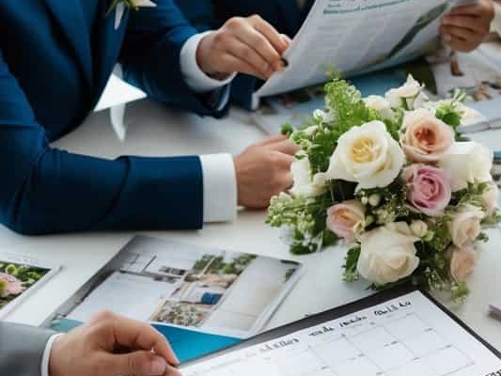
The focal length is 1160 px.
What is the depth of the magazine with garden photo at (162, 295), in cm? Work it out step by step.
Opposite edges: (52, 324), (300, 265)
True span ≈ 35.0 cm
Span in pixels = √((300 - 52)² + (324 - 265)²) = 255 px
Distance from the camera = focal length × true span / span in pixels = 1160 × 35.0 / 255 = 159.2 cm
